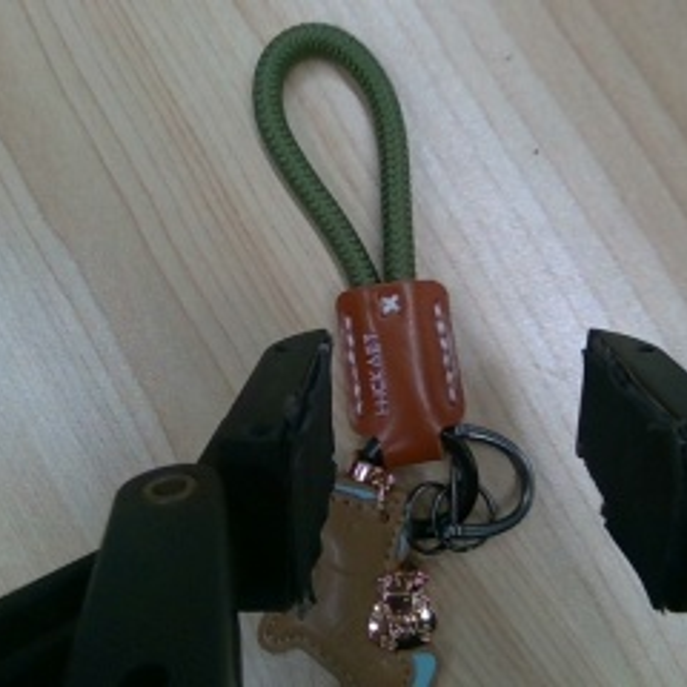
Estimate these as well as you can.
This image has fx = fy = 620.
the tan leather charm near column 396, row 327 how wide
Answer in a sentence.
That'd be about 1.0 in.
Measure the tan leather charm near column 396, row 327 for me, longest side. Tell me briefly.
Around 1.5 in, longest side.
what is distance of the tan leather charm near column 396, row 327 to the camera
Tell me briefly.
5.3 in.
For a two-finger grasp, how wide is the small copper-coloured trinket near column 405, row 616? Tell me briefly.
Approximately 0.5 in.
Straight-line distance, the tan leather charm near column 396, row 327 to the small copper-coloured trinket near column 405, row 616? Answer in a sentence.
That's roughly 2.5 in.
